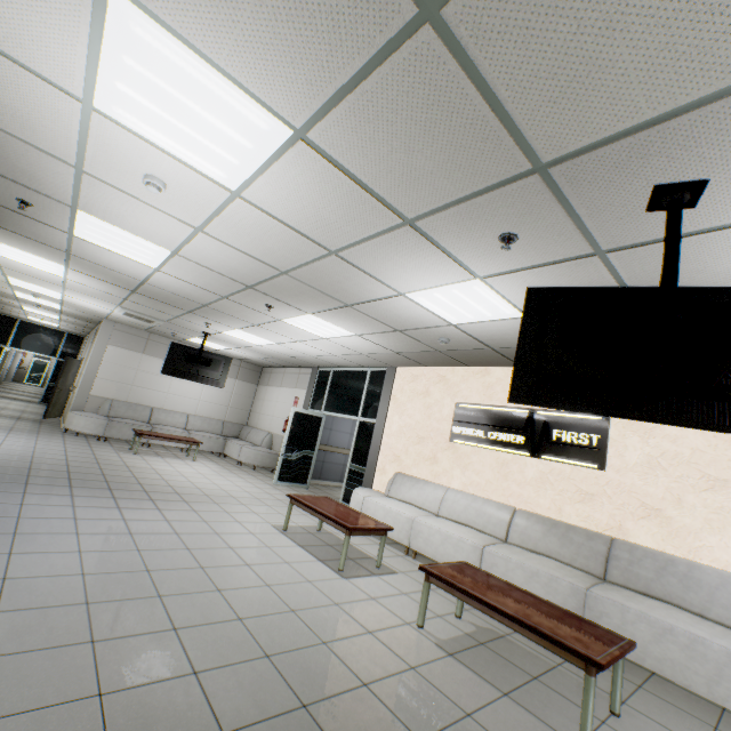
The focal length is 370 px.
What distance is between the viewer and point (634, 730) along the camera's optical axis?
2.66m

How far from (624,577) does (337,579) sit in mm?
3243

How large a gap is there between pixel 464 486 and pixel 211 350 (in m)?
9.30

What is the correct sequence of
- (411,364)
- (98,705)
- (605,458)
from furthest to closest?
(411,364) → (605,458) → (98,705)

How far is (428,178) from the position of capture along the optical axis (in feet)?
7.61

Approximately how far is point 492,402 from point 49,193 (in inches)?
252

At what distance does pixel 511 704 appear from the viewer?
2.65 meters

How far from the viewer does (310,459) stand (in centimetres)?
971

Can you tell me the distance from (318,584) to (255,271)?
3.65 metres

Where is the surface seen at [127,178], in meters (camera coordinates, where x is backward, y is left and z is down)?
(-3.08, 2.01, -1.57)

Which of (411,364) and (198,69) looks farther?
(411,364)

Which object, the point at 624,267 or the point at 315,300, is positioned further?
the point at 315,300

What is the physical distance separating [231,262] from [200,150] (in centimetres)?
191

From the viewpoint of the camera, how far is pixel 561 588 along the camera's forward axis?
4020 mm

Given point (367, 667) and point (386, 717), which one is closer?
point (386, 717)

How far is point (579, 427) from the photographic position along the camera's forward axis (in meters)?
5.13

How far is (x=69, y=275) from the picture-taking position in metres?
6.66

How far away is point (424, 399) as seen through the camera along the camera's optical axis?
7434mm

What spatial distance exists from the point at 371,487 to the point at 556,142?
7.05 metres

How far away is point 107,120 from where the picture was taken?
8.00 feet

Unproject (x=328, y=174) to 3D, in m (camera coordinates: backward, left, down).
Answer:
(-2.48, 0.25, -1.30)

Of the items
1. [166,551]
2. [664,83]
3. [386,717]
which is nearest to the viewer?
[664,83]

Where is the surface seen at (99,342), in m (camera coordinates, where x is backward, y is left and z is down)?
(-10.47, 7.61, -0.67)
